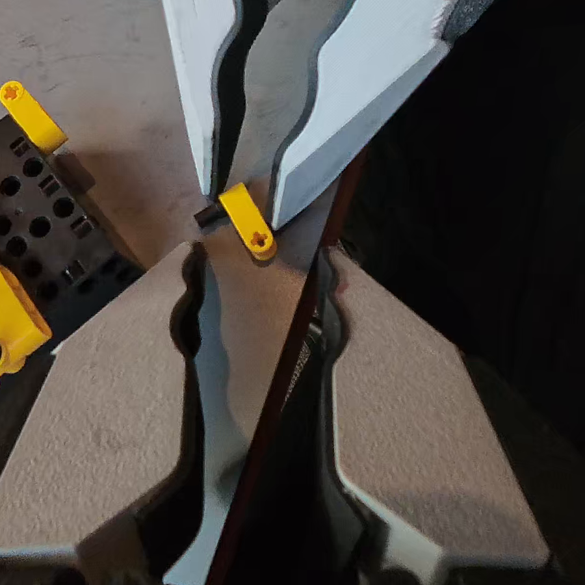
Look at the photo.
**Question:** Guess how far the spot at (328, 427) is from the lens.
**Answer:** That's 80 mm.

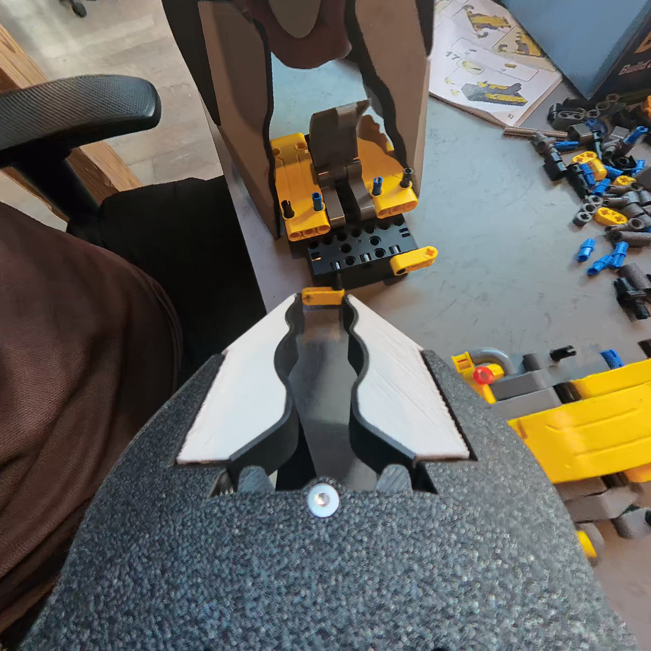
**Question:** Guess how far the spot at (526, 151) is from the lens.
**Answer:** That's 190 mm.

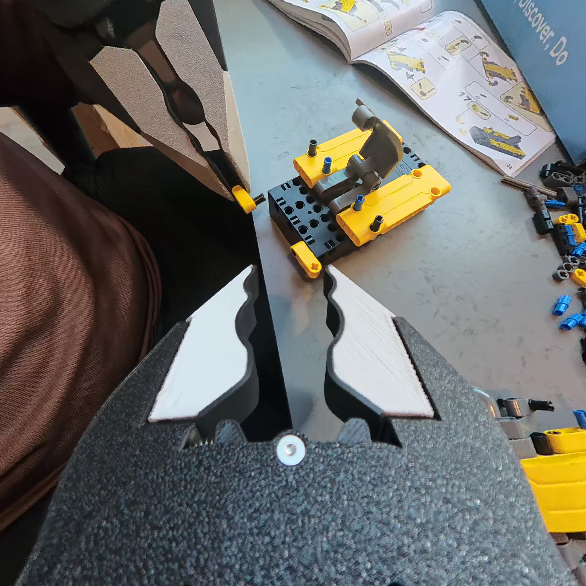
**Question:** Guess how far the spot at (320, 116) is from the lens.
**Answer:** That's 215 mm.

